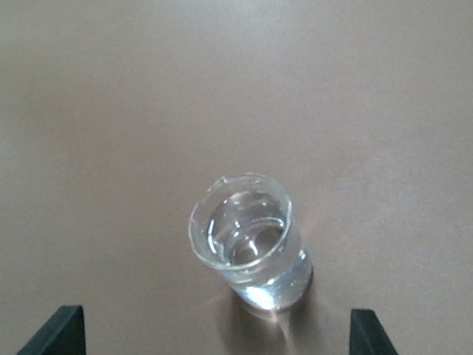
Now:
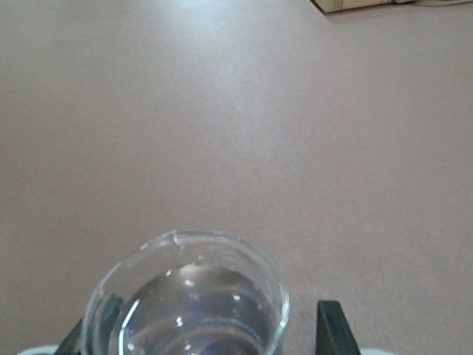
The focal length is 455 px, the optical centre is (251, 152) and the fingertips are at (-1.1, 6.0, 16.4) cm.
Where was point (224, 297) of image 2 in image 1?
[258, 206]
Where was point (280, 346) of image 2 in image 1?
[294, 223]
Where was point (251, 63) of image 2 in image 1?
[250, 10]
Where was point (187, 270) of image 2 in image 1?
[235, 196]
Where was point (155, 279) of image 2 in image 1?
[219, 206]
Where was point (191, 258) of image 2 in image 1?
[236, 189]
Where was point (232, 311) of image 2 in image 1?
[265, 213]
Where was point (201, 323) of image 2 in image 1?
[251, 223]
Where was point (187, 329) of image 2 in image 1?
[244, 228]
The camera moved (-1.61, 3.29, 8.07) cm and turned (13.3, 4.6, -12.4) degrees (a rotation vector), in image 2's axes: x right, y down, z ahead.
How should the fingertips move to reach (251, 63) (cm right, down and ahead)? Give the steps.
Match in image 1: (250, 10)
Lens distortion: small
Corrected for the turn = (250, 10) rotated by (-13.3, -4.6, 12.4) degrees = (233, 118)
Parallax in y = 118 − 63 = 55 px
Pixels from centre = 118 − 152 = -34 px
Depth = (focal length × move down − pixels from centre × move ahead) ÷ parallax = (455 × 3.29 − (-34) × 8.07) ÷ 55 = (1496.95 − (-274.38)) ÷ 55 = 1771.33 ÷ 55 = 32.2 cm
Right of the camera = (x − centre x) × depth ÷ focal length = (251 − 251) × 32.2 ÷ 455 = 0.0 cm
Down from the camera = (y − centre y) × depth ÷ focal length = (63 − 152) × 32.2 ÷ 455 = -6.3 cm
From the fingertips = (right, down, depth) − fingertips = (0.0, -6.3, 32.2) − (-1.1, 6.0, 16.4) = (1.1, -12.3, 15.8) cm
Between the fingers? no
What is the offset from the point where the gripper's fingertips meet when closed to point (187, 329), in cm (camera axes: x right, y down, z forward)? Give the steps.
Match in image 1: (244, 228)
Lens distortion: small, but the shift is too small to rely on once the turn is undone
Depth by eye ≈ 14.8 cm
Right of the camera = (x − centre x) × depth ÷ focal length = (187 − 251) × 14.8 ÷ 455 = -2.1 cm
Down from the camera = (y − centre y) × depth ÷ focal length = (329 − 152) × 14.8 ÷ 455 = 5.8 cm
From the fingertips = (right, down, depth) − fingertips = (-2.1, 5.8, 14.8) − (-1.1, 6.0, 16.4) = (-1.0, -0.2, -1.6) cm
Between the fingers? yes
